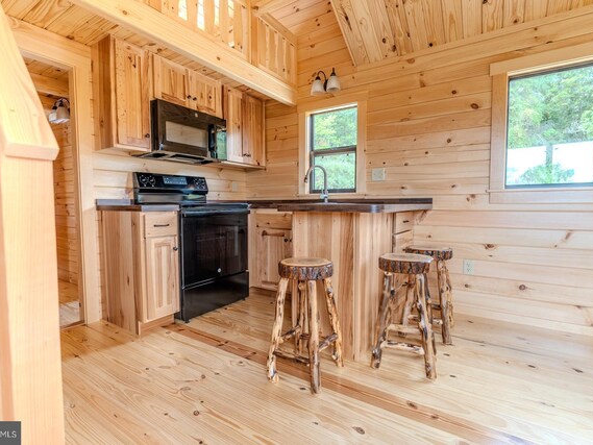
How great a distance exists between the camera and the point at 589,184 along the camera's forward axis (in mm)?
2369

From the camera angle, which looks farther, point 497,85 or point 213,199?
point 213,199

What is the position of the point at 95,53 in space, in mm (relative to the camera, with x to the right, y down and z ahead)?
(-1619, -1357, 2521)

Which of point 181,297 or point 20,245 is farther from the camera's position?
point 181,297

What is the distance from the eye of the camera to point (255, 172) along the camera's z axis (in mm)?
4008

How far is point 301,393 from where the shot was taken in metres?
1.64

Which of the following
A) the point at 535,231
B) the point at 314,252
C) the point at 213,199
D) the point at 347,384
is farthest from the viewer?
the point at 213,199

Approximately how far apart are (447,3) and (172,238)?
2830 millimetres

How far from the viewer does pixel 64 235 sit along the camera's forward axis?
150 inches

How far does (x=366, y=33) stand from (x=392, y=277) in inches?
89.9

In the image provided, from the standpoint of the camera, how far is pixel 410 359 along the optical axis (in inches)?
80.1

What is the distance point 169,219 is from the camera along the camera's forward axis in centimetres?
245

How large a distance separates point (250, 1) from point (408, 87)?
1656 millimetres

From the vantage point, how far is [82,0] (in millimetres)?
1711

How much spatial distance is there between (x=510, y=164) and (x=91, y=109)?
3371mm

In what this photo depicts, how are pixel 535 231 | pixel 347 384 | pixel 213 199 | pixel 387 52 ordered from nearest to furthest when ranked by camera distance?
pixel 347 384, pixel 535 231, pixel 387 52, pixel 213 199

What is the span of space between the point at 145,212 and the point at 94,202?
0.62 m

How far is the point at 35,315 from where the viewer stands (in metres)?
0.63

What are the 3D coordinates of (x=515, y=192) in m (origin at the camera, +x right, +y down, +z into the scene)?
(1.68, -0.23, 2.57)

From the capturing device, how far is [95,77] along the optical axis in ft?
8.33

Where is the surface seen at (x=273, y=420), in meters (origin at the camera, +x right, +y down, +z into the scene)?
(-0.10, 0.88, 1.43)

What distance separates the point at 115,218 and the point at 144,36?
1.34 meters

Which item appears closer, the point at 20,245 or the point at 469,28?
the point at 20,245
